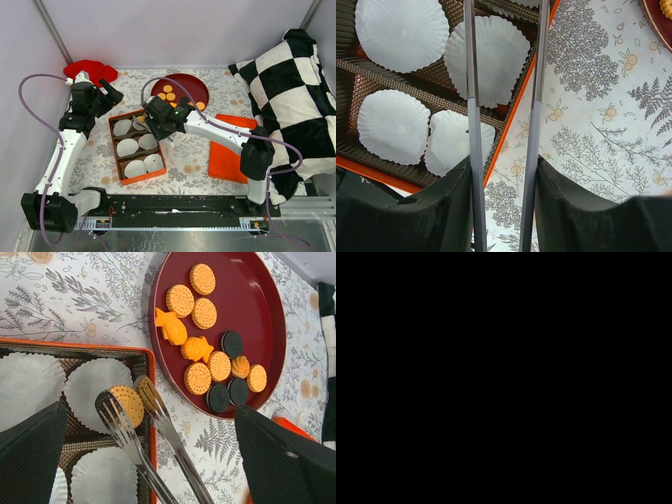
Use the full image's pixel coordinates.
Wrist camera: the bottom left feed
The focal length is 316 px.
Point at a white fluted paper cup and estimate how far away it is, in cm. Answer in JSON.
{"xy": [97, 383], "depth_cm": 38.4}
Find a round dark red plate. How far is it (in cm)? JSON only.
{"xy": [254, 291], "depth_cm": 57.7}
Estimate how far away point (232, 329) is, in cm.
53.8
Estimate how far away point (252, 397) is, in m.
0.554
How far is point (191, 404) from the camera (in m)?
0.480
